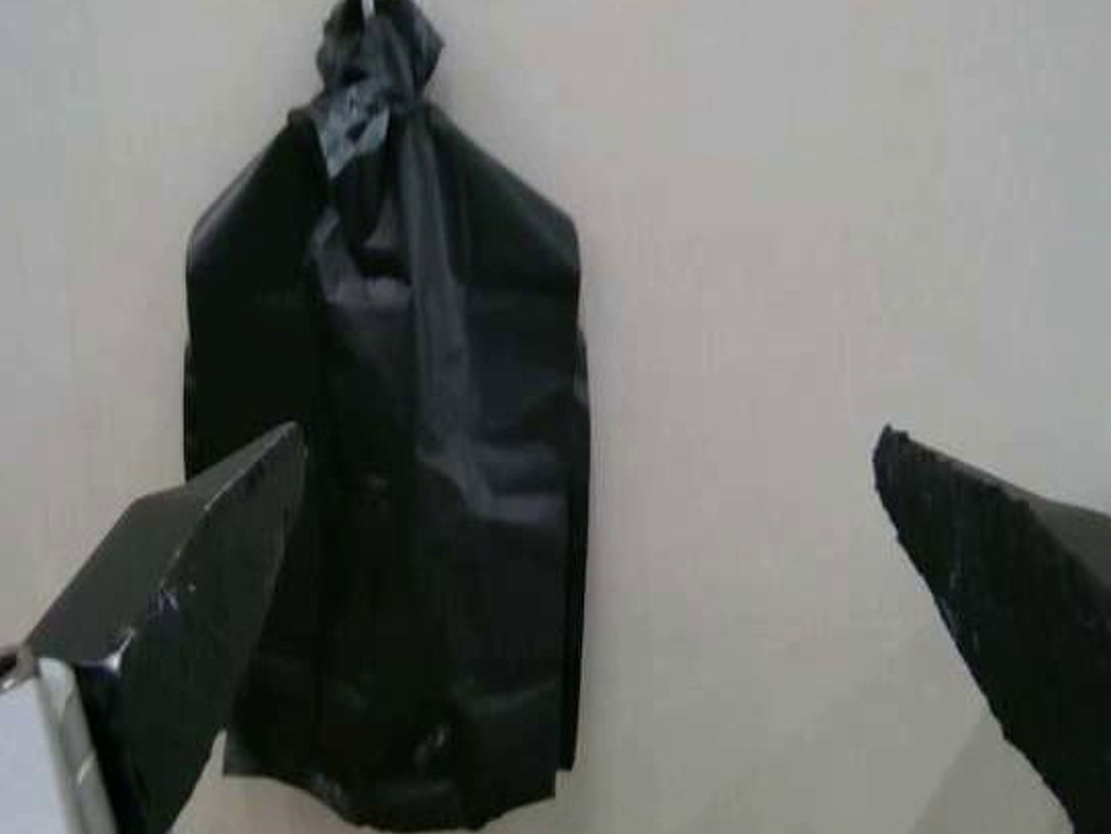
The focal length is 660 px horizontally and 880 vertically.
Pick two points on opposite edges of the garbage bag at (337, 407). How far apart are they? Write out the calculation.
Physical size: about 29.9 cm
Opposite edges: (186, 407), (587, 407)
Size in the image = 587 - 186 = 401 px
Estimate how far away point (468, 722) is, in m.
0.46
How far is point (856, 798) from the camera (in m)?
0.53
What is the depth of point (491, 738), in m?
0.47
